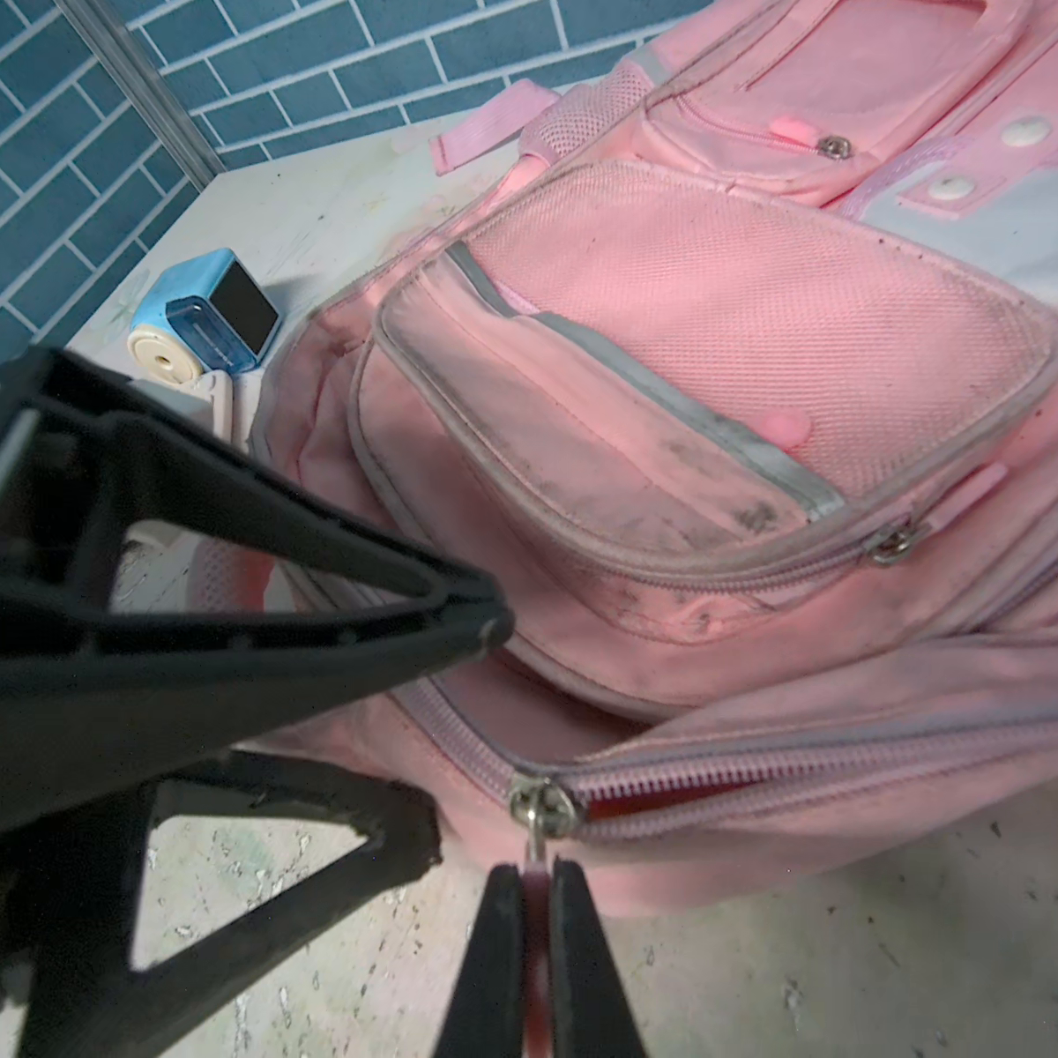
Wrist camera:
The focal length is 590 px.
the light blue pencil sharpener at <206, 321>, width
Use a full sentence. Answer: To grasp the light blue pencil sharpener at <206, 321>, the gripper must open about 0.100 m.
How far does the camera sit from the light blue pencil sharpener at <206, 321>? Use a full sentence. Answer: Looking through the camera, the light blue pencil sharpener at <206, 321> is about 0.394 m away.
